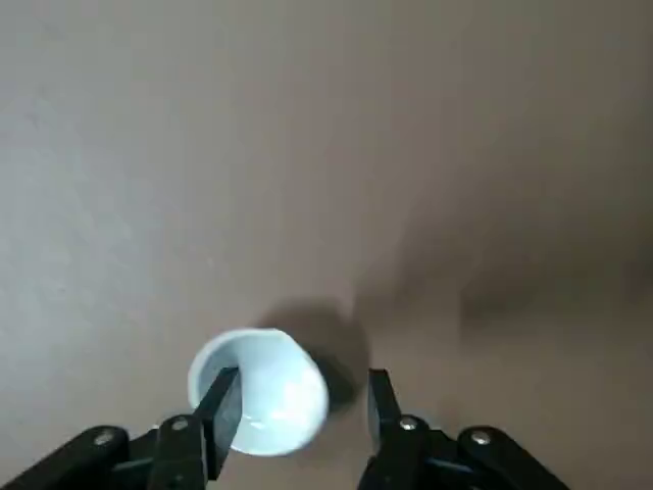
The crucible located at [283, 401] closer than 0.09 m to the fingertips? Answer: yes
